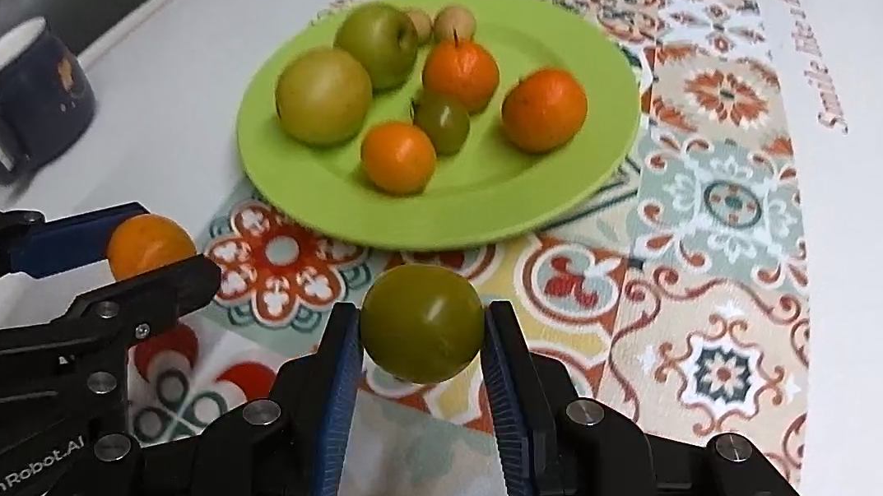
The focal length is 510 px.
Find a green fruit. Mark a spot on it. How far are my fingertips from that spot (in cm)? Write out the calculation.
Where the fingertips would meet: pixel (426, 320), depth ≈ 12.9 cm
Green fruit: pixel (423, 324), depth ≈ 10.7 cm
Forward = object depth − fingertip depth = 10.7 − 12.9 = -2.2 cm
Right of the fingertips ≈ -0.1 cm
Down from the fingertips ≈ -0.5 cm
Straight-line distance = √(forward² + right² + down²) = √((-2.2)² + (-0.1)² + (-0.5)²) = 2.3 cm
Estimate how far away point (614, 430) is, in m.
0.072
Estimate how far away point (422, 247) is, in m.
0.198
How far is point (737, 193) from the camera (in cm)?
21.9
